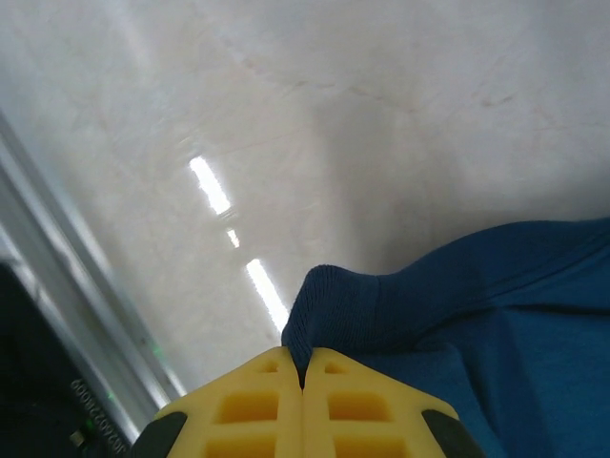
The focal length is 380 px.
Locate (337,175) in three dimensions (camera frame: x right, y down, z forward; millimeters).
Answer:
(15, -22, 147)

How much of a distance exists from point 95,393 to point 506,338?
19.9 cm

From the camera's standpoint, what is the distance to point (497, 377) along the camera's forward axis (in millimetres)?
143

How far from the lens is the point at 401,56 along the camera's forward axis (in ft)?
0.438

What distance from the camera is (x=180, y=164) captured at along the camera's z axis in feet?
0.508

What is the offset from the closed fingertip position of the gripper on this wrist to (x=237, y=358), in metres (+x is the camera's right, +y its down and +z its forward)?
(-0.030, 0.025, 0.083)

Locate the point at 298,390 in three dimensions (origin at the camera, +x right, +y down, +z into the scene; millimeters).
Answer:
(0, 30, 70)

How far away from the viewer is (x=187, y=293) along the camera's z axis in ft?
0.559

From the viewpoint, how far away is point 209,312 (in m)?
0.171

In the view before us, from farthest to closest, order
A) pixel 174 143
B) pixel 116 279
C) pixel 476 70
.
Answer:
pixel 116 279 > pixel 174 143 > pixel 476 70

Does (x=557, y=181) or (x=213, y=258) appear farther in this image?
(x=213, y=258)

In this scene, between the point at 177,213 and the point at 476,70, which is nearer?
the point at 476,70

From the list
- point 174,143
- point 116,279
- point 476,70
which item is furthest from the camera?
point 116,279

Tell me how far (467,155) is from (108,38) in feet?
0.479

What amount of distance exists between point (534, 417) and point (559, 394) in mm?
13

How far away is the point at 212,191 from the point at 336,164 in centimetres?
5.3

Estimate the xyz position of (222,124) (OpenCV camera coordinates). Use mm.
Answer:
(-31, -42, 148)

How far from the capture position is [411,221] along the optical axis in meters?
0.148

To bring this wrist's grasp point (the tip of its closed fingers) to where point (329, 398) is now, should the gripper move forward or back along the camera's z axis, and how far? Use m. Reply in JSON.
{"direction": "back", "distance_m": 0.025}

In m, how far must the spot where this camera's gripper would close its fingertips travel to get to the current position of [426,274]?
0.071

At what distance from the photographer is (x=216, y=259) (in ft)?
0.537

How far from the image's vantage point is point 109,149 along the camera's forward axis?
157 mm

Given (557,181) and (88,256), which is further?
(88,256)

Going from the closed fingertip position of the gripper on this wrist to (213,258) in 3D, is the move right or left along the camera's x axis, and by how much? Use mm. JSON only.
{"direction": "left", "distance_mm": 39}

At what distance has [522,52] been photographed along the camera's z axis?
128 millimetres

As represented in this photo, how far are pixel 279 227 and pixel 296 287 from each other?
0.028m

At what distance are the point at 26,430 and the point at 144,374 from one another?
5.5cm
